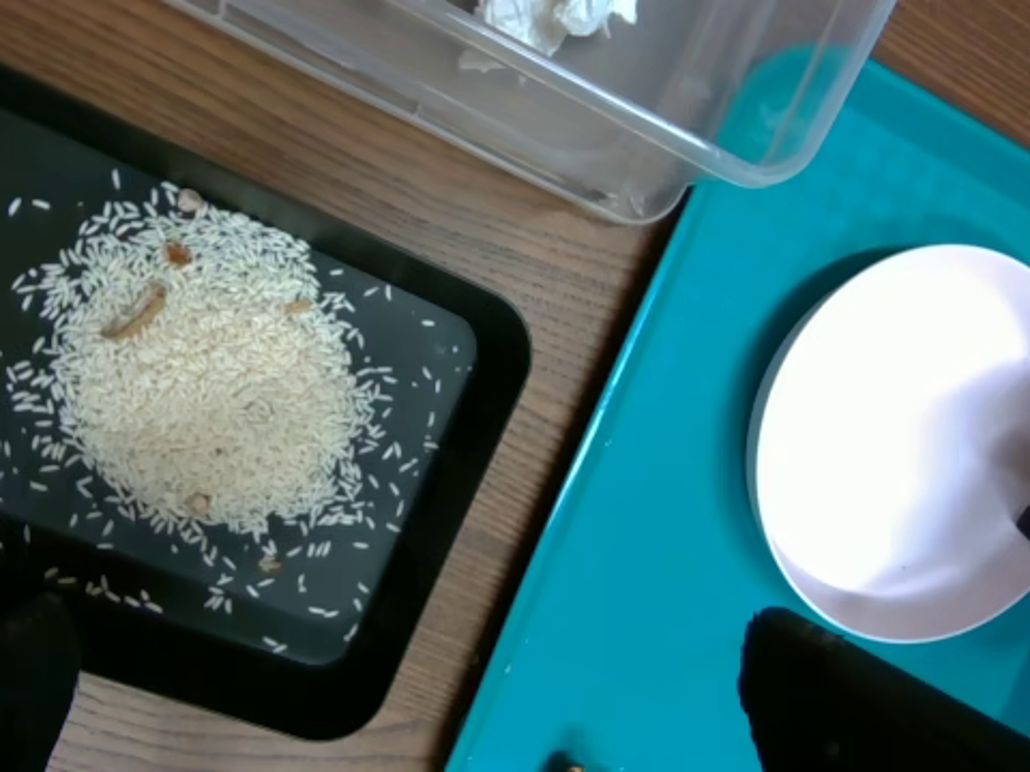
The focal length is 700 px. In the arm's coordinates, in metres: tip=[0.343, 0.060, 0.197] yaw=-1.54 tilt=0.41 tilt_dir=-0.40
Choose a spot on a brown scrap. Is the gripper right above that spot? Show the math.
Brown scrap: pixel (121, 331)
Going straight down, the gripper lands at: (325, 428)
Error right in the image: about -0.078 m
Error up in the image: about 0.039 m
Image right, in the arm's axes = (cos(yaw), sin(yaw)) = (cos(-1.54), sin(-1.54)) = (0.031, -1.000)
Image up, in the arm's axes = (-sin(yaw), cos(yaw)) = (1.000, 0.031)
Move = error right * image right + error up * image up = -0.078 * (0.031, -1.000) + 0.039 * (1.000, 0.031) = (0.037, 0.079) m
New position = tip + move = (0.343, 0.060) + (0.037, 0.079) = (0.380, 0.139) m
Length of the move = sqrt(0.037^2 + 0.079^2) = 0.087 m
Lined up (within 0.02 m)? 0.087 >= 0.02, so no
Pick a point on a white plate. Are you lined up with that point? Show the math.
White plate: pixel (921, 429)
Going straight down, the gripper lands at: (325, 428)
Error right in the image: about 0.286 m
Error up in the image: about -0.006 m
Image right, in the arm's axes = (cos(yaw), sin(yaw)) = (cos(-1.54), sin(-1.54)) = (0.031, -1.000)
Image up, in the arm's axes = (-sin(yaw), cos(yaw)) = (1.000, 0.031)
Move = error right * image right + error up * image up = 0.286 * (0.031, -1.000) + (-0.006) * (1.000, 0.031) = (0.003, -0.286) m
New position = tip + move = (0.343, 0.060) + (0.003, -0.286) = (0.346, -0.226) m
Length of the move = sqrt(0.003^2 + (-0.286)^2) = 0.286 m
Lined up (within 0.02 m)? 0.286 >= 0.02, so no
